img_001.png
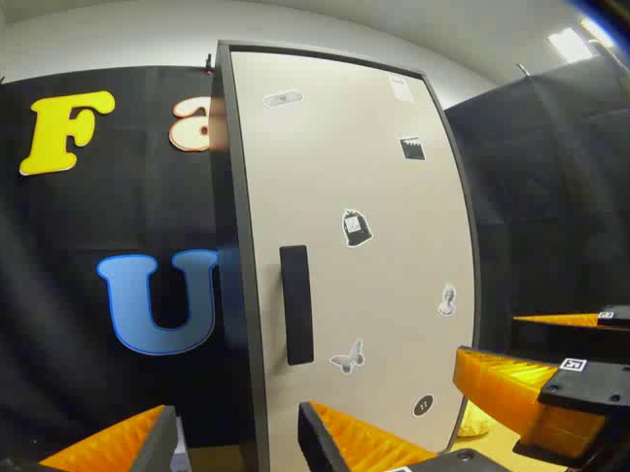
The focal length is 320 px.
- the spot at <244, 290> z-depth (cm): 33.6
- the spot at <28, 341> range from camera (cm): 49.8
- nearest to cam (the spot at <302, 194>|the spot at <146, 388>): spot at <302, 194>
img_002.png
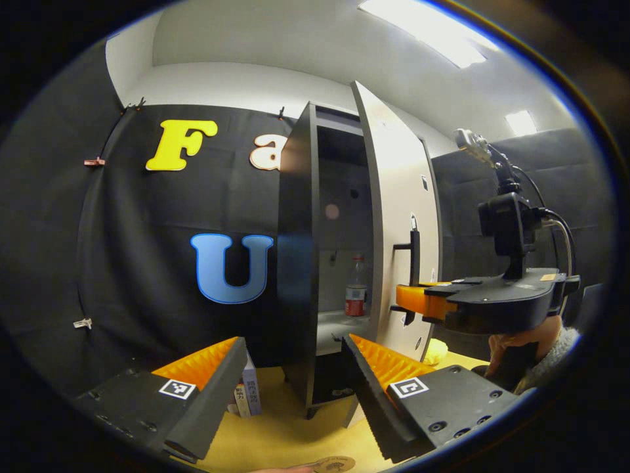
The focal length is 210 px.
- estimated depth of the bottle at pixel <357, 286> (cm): 57.8
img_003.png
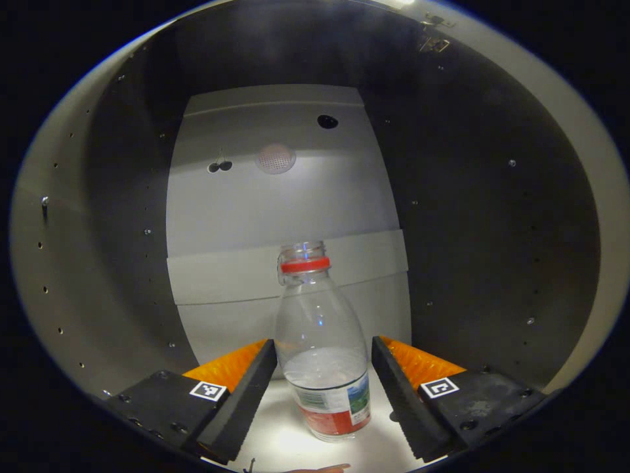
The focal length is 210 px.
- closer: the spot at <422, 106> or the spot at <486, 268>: spot at <486, 268>
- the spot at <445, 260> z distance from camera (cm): 23.0
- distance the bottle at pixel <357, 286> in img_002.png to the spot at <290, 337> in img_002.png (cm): 24.3
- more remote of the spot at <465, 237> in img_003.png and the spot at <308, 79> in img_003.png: spot at <308, 79> in img_003.png
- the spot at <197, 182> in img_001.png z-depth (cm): 79.4
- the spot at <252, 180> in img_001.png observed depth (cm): 35.6
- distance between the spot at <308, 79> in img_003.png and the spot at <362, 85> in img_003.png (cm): 11.6
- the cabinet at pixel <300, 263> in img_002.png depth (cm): 44.8
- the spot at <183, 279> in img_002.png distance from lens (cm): 65.5
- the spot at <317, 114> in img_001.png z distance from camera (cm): 40.3
